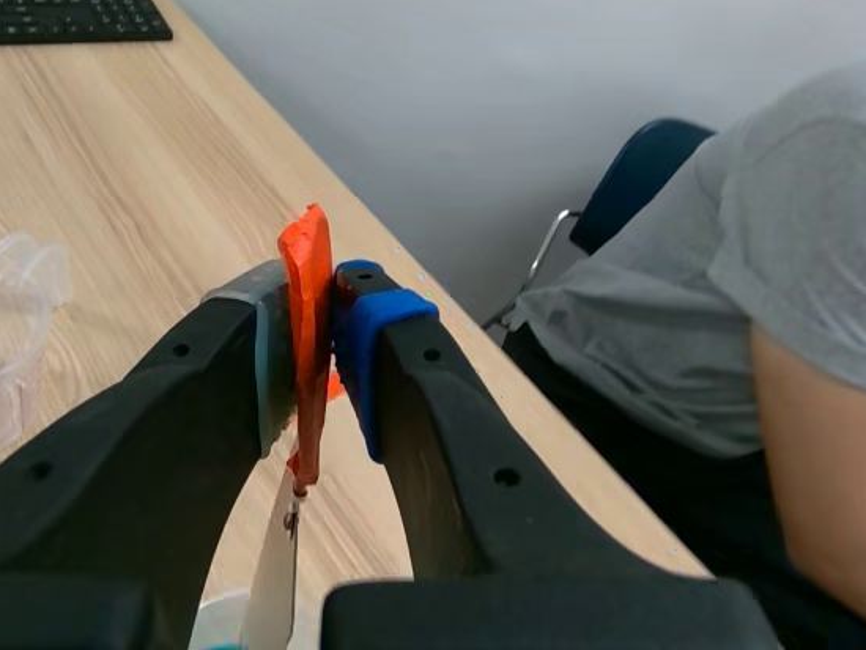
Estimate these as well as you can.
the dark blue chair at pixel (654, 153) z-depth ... 81.9cm.
